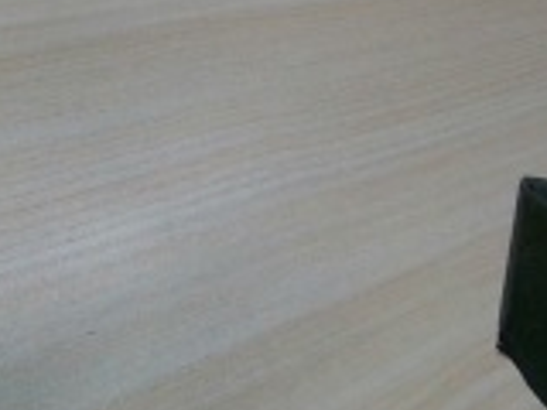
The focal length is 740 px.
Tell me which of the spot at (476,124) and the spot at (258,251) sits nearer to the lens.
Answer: The nearer to the camera, of the spot at (476,124) and the spot at (258,251), is the spot at (258,251).
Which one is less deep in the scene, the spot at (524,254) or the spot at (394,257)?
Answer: Of the spot at (524,254) and the spot at (394,257), the camera is closer to the spot at (524,254).
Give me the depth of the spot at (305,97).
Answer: The distance from the camera to the spot at (305,97) is 19.8 cm.
